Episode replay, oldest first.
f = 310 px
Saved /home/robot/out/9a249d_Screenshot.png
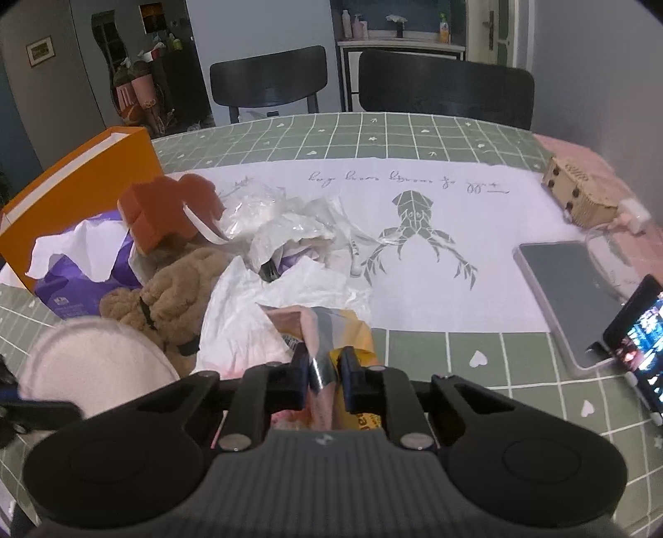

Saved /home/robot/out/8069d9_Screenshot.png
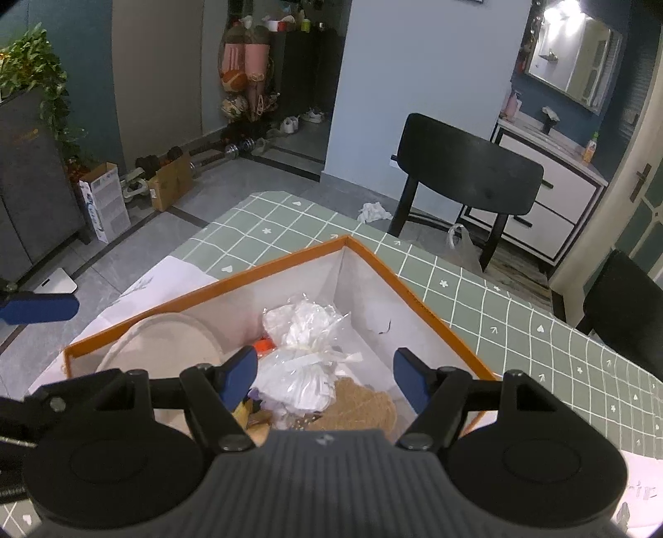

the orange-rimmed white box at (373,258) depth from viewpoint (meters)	0.30
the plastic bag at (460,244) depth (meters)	0.64
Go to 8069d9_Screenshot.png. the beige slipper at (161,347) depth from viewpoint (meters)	0.22
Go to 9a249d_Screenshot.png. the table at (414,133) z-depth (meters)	0.49
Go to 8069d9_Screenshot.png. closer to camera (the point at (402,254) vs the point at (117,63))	point at (402,254)
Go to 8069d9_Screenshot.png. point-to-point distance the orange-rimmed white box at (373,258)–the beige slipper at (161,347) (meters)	0.21
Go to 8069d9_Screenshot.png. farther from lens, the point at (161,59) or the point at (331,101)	point at (331,101)
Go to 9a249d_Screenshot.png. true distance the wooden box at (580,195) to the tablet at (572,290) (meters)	0.15
